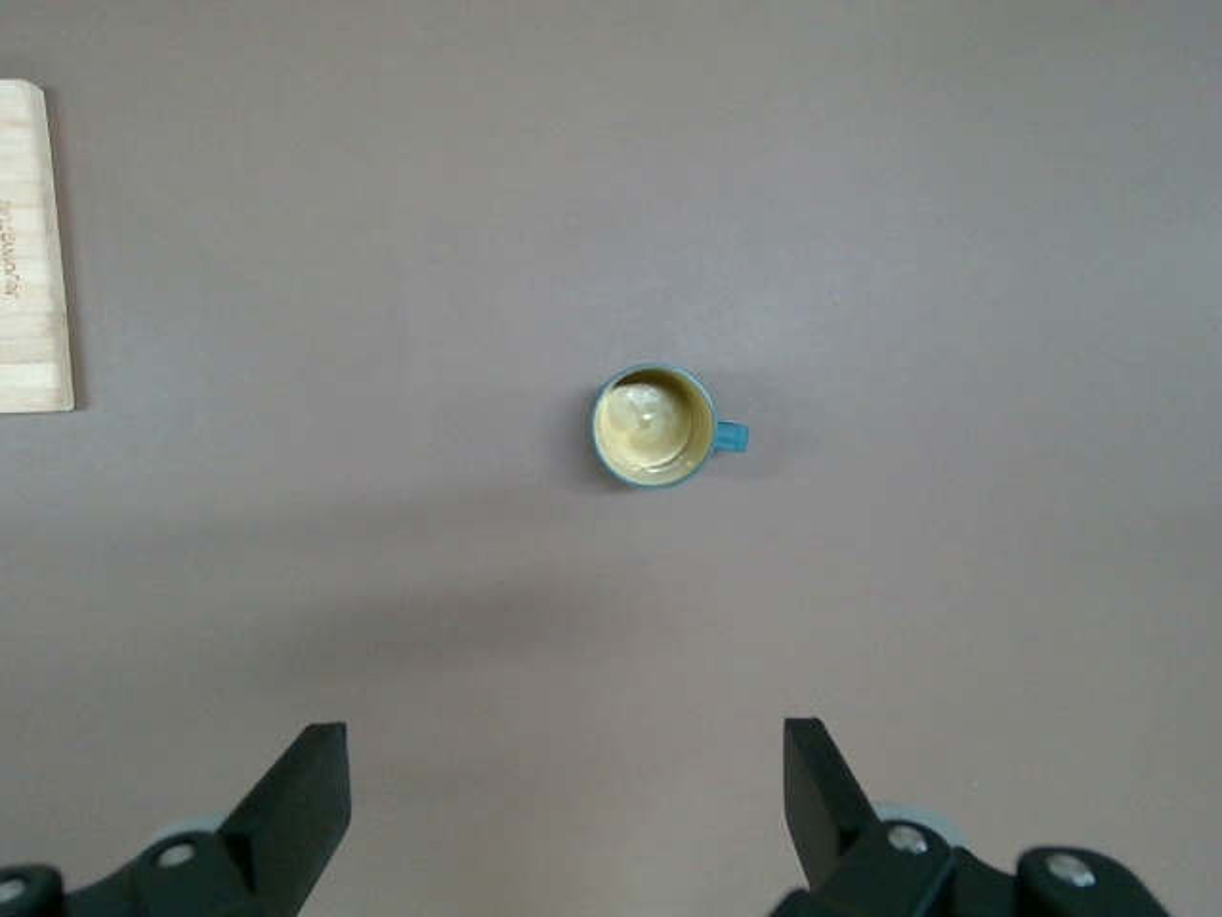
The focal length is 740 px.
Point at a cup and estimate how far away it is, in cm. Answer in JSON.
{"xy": [655, 428], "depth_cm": 57.3}
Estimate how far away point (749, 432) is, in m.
0.575
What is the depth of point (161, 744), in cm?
58.7
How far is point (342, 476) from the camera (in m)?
0.572
